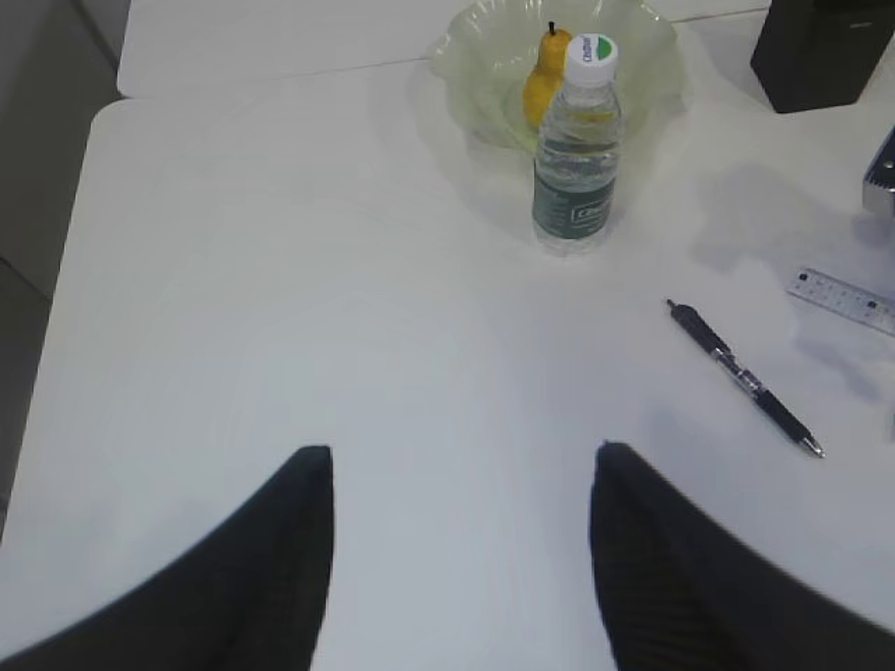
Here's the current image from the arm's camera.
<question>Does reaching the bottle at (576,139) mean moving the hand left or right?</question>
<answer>right</answer>
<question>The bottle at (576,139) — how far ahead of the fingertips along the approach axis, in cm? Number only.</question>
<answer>36.5</answer>
